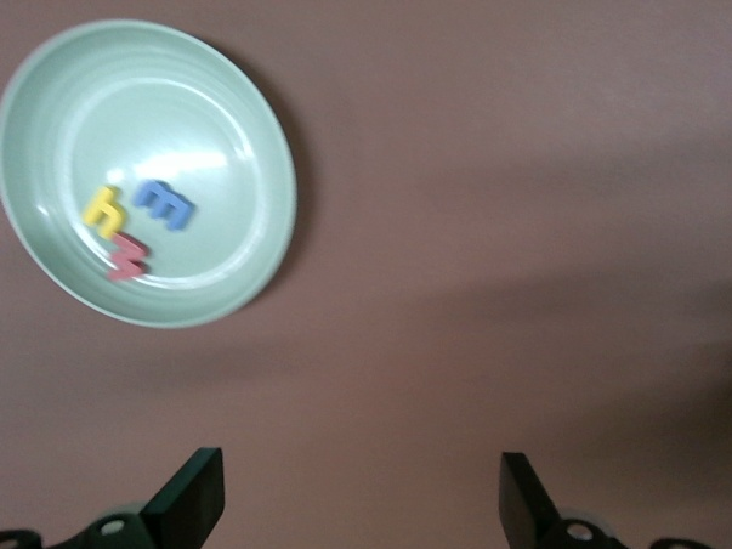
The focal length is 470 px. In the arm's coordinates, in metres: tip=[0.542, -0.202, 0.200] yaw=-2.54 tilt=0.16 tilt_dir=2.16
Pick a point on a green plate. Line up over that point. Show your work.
Green plate: pixel (123, 103)
Where the gripper would land: (379, 312)
Gap right in the image ≈ -0.171 m
Gap up in the image ≈ 0.154 m
Image right, in the arm's axes = (cos(yaw), sin(yaw)) = (cos(-2.54), sin(-2.54)) = (-0.824, -0.566)
Image up, in the arm's axes = (-sin(yaw), cos(yaw)) = (0.566, -0.824)
Move = gap right · image right + gap up · image up = -0.171 · (-0.824, -0.566) + 0.154 · (0.566, -0.824) = (0.228, -0.030) m
Target = tip + move = (0.542, -0.202) + (0.228, -0.030) = (0.770, -0.232) m
Length of the move = √(0.228² + (-0.030)²) = 0.230 m
Lined up to begin with (within 0.02 m)? 0.230 ≥ 0.02, so no
